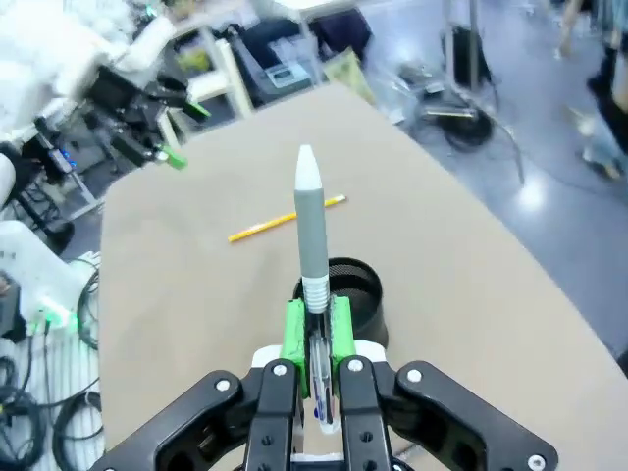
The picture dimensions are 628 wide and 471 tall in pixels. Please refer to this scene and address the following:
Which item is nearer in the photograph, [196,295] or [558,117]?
[196,295]

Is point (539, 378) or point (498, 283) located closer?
point (539, 378)

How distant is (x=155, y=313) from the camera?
0.463 m

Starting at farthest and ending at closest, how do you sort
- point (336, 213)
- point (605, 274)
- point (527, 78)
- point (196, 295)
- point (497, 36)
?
point (497, 36) → point (527, 78) → point (605, 274) → point (336, 213) → point (196, 295)

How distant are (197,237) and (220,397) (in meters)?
0.480

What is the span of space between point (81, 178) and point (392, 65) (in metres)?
2.674

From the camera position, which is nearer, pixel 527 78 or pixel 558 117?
pixel 558 117

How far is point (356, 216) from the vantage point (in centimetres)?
49.8

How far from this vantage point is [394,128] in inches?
24.11

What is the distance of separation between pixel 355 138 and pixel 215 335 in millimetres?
406

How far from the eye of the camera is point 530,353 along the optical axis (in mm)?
325

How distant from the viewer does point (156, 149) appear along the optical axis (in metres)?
0.396

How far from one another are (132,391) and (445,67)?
2326mm

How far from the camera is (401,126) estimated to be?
1961 mm

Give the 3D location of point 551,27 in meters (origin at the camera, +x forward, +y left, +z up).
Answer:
(2.739, -2.590, 2.352)

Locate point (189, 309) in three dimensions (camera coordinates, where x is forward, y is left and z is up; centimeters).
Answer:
(45.7, 16.9, -8.9)

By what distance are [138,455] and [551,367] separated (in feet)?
1.286

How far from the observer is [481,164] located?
5.601ft

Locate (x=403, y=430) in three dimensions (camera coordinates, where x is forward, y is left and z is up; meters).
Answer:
(0.095, -0.027, -0.056)

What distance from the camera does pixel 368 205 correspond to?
50.8 cm

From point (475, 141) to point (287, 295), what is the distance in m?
1.767

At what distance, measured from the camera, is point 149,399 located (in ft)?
1.250

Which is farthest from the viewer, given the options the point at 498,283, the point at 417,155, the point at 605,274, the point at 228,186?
the point at 605,274
